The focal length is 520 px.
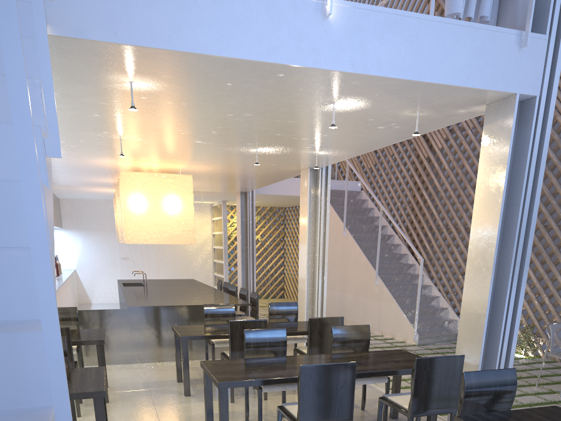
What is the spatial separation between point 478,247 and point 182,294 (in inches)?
106

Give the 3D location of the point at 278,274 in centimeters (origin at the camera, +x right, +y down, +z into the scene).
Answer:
(-3, 86, 768)

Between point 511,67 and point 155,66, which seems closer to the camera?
point 155,66

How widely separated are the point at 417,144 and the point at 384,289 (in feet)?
4.62

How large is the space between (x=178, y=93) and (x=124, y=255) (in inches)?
207

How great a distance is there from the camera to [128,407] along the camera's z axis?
7.74 ft

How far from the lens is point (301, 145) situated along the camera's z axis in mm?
2895

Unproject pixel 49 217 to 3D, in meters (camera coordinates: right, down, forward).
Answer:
(-0.36, 0.01, 0.86)

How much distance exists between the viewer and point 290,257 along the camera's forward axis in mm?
7578

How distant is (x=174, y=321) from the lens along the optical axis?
11.2 ft

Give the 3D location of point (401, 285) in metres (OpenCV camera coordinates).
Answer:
(1.08, 0.62, 4.71)

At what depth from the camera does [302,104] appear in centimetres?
210

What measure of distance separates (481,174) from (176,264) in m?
5.55

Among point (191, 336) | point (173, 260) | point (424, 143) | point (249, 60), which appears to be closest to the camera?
point (249, 60)

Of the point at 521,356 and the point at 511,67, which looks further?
the point at 521,356

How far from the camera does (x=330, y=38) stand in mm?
1716

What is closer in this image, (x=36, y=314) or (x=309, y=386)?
(x=36, y=314)

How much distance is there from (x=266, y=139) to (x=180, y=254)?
4626 millimetres

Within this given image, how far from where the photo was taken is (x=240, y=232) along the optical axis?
543 centimetres

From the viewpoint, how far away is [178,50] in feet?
5.19

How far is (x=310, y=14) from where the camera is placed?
5.58 feet

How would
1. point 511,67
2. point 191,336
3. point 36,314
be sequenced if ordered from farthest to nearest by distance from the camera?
1. point 191,336
2. point 511,67
3. point 36,314

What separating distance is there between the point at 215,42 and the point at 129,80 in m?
0.37
